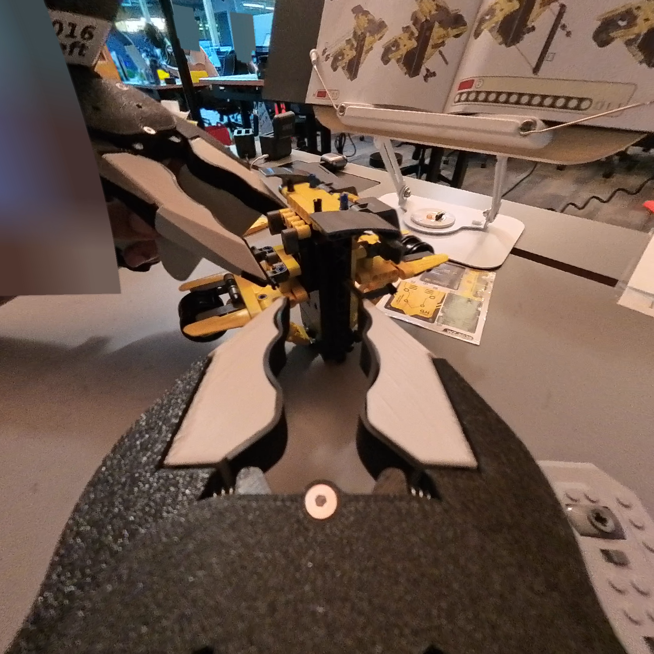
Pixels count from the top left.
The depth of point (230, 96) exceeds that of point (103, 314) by 219.5 centimeters.
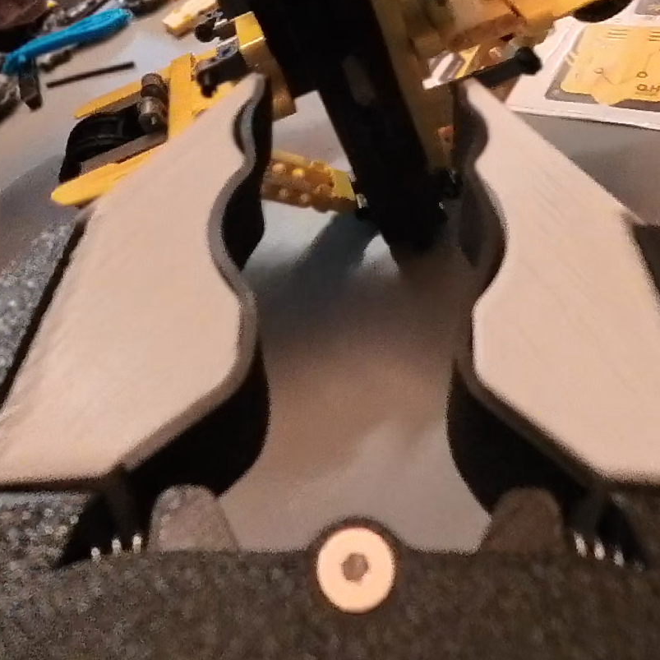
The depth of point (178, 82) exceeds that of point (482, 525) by 3.1 centimeters.
